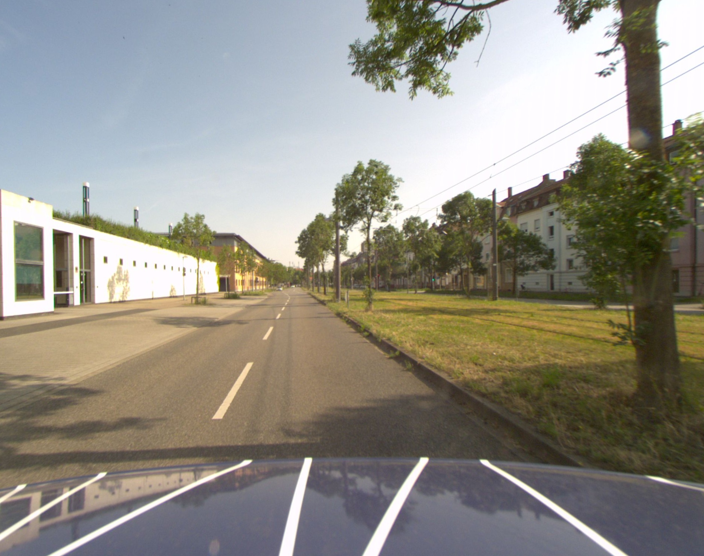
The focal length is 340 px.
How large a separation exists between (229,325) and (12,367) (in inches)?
330

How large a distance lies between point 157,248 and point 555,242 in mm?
50639

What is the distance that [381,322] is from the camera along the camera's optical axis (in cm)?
1290

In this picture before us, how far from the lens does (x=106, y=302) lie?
79.2 ft

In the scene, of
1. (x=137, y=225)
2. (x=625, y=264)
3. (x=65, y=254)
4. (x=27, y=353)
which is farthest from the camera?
(x=137, y=225)

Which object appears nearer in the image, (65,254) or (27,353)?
(27,353)

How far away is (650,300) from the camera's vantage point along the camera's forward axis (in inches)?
137

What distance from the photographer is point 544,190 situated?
56887 millimetres

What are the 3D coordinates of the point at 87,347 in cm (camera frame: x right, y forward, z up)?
(-754, 879, -197)

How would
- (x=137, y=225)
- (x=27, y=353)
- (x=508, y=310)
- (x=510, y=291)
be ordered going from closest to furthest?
(x=27, y=353)
(x=508, y=310)
(x=137, y=225)
(x=510, y=291)

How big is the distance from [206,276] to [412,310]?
4444 cm

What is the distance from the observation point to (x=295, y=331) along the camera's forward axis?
12.1 meters

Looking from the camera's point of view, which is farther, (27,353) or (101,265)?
(101,265)

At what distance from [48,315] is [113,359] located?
12.2 metres

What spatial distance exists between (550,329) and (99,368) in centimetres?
1221

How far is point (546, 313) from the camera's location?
53.8 feet

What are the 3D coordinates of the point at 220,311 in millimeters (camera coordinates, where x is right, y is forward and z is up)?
(-8637, 21135, -2187)

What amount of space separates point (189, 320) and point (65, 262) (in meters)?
14.8

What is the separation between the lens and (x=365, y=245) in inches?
645

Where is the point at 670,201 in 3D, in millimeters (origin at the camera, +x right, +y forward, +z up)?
(2662, 3326, 640)

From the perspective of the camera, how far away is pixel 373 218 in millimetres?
15616

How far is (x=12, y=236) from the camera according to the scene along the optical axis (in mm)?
13197
